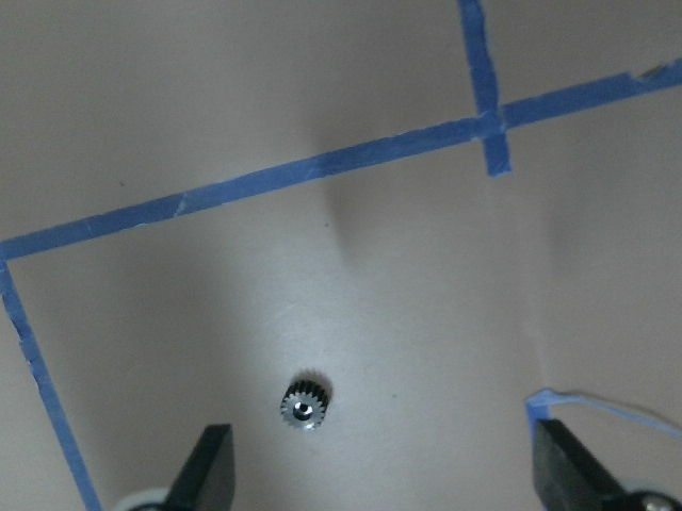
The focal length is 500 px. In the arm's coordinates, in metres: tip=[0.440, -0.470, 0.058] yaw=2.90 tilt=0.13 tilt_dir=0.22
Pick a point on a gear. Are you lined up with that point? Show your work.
Gear: at (304, 404)
Going straight down, the gripper lands at: (387, 351)
Offset right in the image ≈ -0.039 m
Offset up in the image ≈ -0.026 m
Image right, in the arm's axes = (cos(yaw), sin(yaw)) = (cos(2.90), sin(2.90)) = (-0.971, 0.239)
Image up, in the arm's axes = (-sin(yaw), cos(yaw)) = (-0.239, -0.971)
Move = offset right * image right + offset up * image up = -0.039 * (-0.971, 0.239) + (-0.026) * (-0.239, -0.971) = (0.044, 0.016) m
Target = tip + move = (0.440, -0.470) + (0.044, 0.016) = (0.484, -0.454) m
Length of the move = sqrt(0.044^2 + 0.016^2) = 0.047 m
Lined up (within 0.02 m)? 0.047 >= 0.02, so no
